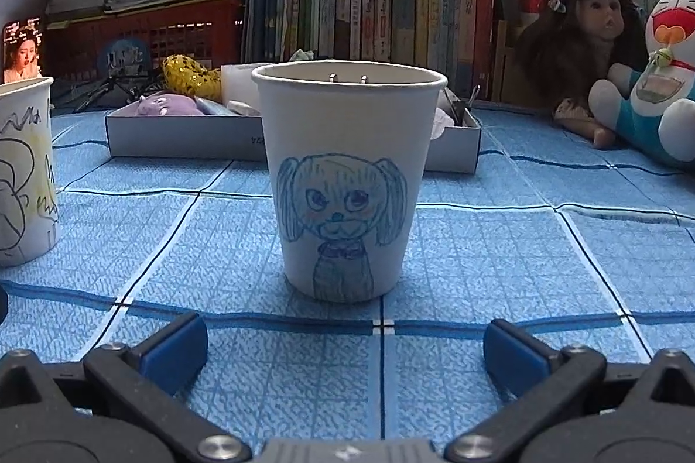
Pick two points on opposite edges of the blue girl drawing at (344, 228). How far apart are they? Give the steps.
True size: about 4.9 cm
Endpoints: (279, 224), (401, 232)
Size in pixels = sqrt((401 - 279)^2 + (232 - 224)^2) = 122 px
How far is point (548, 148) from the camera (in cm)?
39.4
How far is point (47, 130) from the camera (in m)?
0.190
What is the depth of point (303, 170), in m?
0.155
